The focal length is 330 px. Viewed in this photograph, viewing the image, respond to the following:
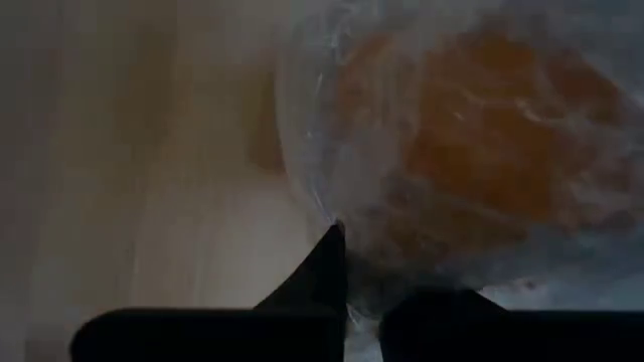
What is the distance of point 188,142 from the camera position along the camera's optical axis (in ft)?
0.493

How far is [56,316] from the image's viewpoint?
0.525 ft

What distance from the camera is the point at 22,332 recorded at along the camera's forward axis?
15.9 cm

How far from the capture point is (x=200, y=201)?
6.22 inches

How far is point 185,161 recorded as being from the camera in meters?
0.152

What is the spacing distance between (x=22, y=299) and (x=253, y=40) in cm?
16.5

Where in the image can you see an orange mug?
(483, 131)

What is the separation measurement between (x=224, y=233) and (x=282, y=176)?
0.041 meters

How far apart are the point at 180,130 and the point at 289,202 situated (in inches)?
2.41

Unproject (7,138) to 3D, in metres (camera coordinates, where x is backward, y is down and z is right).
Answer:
(-0.138, -0.019, -0.135)

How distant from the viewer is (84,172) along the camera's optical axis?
0.479 ft

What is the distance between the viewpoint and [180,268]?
0.165 meters

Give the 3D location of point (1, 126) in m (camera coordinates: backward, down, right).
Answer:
(-0.136, -0.024, -0.136)

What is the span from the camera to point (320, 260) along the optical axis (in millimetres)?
78

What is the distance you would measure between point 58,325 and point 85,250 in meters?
0.043

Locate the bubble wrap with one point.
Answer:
(364,298)
